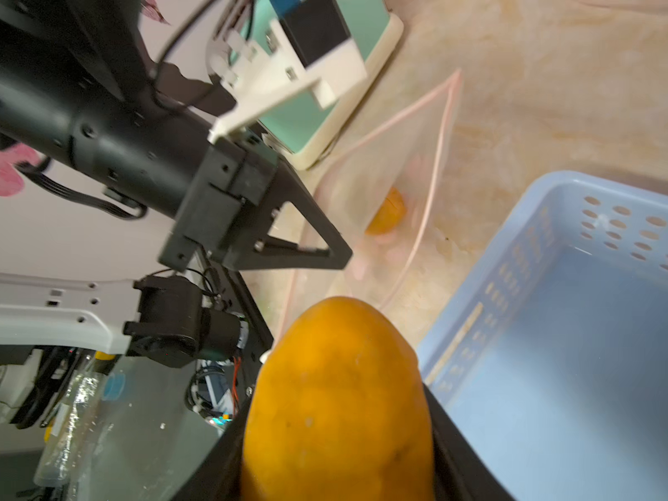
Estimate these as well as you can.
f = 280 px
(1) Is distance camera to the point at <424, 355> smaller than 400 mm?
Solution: yes
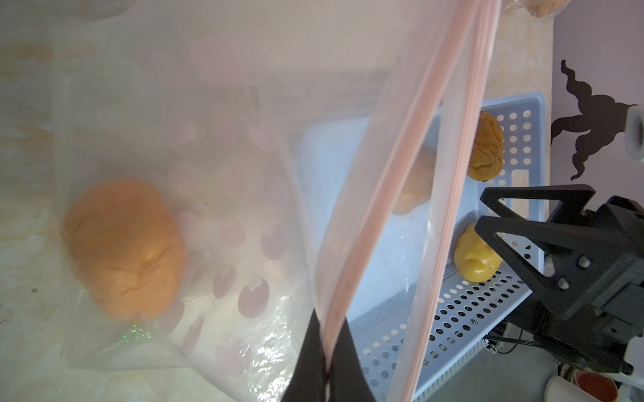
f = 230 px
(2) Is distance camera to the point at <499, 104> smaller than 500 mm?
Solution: yes
